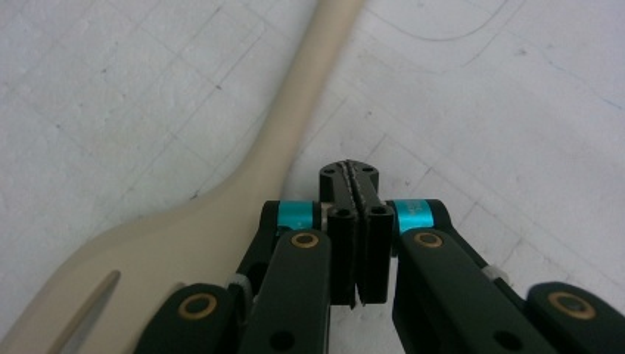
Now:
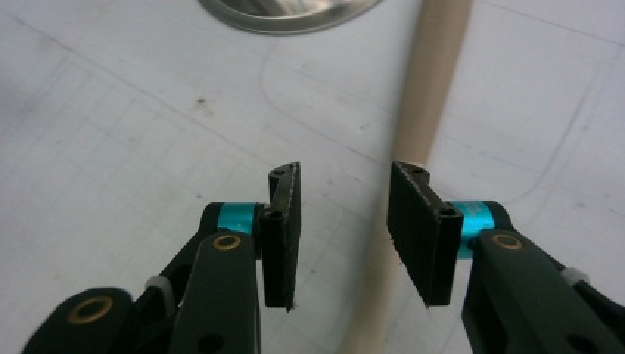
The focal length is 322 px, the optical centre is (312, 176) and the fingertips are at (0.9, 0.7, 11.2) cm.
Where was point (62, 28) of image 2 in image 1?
out of view
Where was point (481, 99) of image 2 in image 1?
out of view
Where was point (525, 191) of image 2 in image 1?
[471, 30]
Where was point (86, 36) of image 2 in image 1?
out of view
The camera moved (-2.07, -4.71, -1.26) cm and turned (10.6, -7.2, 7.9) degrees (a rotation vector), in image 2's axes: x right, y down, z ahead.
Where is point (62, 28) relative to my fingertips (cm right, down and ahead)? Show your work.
Match in image 1: out of view, so can't triangulate
Depth: about 20.9 cm
Right of the camera: about -16.4 cm
Down from the camera: about -9.7 cm
Offset = (right, down, depth) - fingertips = (-16.4, -9.7, 20.9) - (0.9, 0.7, 11.2) = (-17.3, -10.4, 9.7) cm
Between the fingers? no
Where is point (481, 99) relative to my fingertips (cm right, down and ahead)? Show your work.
Match in image 1: out of view, so can't triangulate
Depth: about 14.6 cm
Right of the camera = (x - centre x) * depth / focal length = (481 - 312) * 14.6 / 322 = 7.7 cm
Down from the camera = (y - centre y) * depth / focal length = (99 - 176) * 14.6 / 322 = -3.5 cm
Offset = (right, down, depth) - fingertips = (7.7, -3.5, 14.6) - (0.9, 0.7, 11.2) = (6.8, -4.2, 3.4) cm
Between the fingers? no
